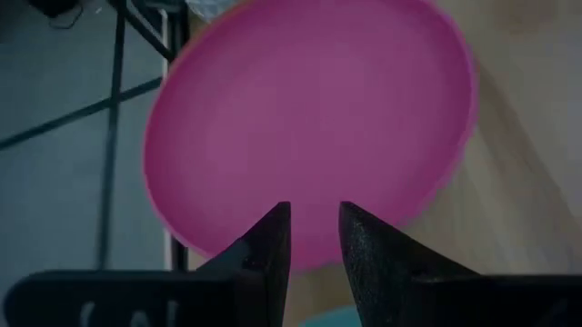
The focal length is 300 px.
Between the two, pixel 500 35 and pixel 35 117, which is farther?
pixel 35 117

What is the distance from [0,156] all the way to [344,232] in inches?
98.53

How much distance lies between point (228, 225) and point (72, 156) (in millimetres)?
1852

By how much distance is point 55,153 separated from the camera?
1659 mm

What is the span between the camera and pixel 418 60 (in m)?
0.172

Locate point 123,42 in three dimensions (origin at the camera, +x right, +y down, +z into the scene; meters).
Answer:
(-1.063, -0.777, 1.822)

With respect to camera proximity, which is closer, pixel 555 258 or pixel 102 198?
pixel 555 258

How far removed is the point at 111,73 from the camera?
1743 millimetres

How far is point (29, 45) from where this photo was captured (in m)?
2.164

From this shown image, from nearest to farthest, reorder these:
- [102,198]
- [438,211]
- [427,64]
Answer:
[427,64], [438,211], [102,198]

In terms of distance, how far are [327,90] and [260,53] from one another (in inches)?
2.23

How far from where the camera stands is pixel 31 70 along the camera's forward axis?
2.039m

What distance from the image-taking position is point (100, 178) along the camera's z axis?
1482 mm

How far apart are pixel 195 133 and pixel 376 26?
0.140m

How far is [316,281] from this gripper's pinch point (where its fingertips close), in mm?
125

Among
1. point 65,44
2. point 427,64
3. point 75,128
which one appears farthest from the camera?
point 65,44

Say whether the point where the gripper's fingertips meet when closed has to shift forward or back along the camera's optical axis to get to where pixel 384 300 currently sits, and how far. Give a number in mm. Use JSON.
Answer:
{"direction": "back", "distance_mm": 42}

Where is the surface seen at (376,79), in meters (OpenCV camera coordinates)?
(0.053, -0.056, 0.190)

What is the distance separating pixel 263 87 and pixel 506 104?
182 mm

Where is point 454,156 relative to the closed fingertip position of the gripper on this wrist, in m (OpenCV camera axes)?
(0.069, -0.024, 0.034)

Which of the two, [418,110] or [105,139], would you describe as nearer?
[418,110]

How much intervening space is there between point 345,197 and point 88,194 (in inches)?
65.99

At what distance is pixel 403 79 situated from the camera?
17.9 cm

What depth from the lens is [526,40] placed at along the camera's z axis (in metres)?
0.230

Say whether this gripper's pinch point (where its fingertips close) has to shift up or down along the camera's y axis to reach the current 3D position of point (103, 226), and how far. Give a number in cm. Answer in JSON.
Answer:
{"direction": "down", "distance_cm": 26.4}

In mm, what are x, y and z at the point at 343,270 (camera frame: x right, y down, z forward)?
(36, 75, 213)

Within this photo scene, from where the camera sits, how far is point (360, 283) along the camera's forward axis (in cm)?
8.3
